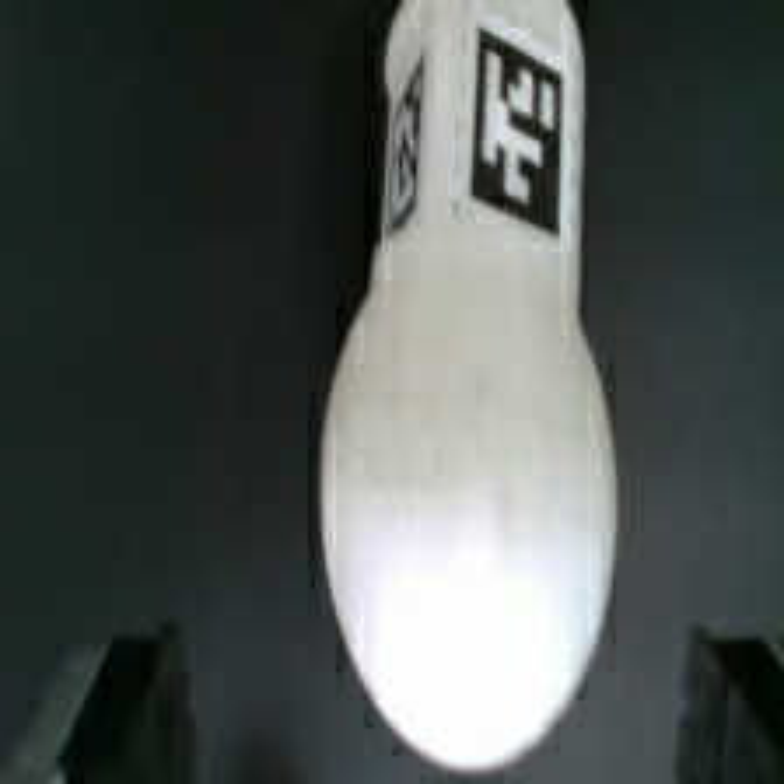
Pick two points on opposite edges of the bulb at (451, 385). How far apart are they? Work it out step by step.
Actual size ≈ 4.9 cm
Edge pixels: (334, 385), (600, 385)
Apparent size = 600 − 334 = 266 px
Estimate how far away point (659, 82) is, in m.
0.158
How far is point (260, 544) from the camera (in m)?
0.143
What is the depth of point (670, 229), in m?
0.157
